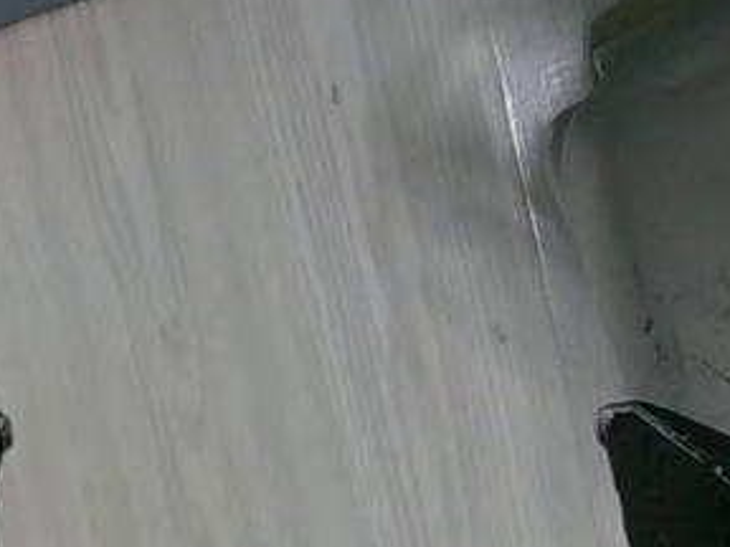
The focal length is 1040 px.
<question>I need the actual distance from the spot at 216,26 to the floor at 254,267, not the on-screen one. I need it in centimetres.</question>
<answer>12.7 cm</answer>
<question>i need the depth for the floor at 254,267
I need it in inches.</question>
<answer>21.7 in</answer>
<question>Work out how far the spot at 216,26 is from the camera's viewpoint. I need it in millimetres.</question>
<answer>527 mm</answer>
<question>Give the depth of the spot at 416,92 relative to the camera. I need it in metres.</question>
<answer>0.516 m</answer>
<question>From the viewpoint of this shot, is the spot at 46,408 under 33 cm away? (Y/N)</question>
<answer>N</answer>
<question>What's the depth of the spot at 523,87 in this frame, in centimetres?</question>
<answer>50.7 cm</answer>
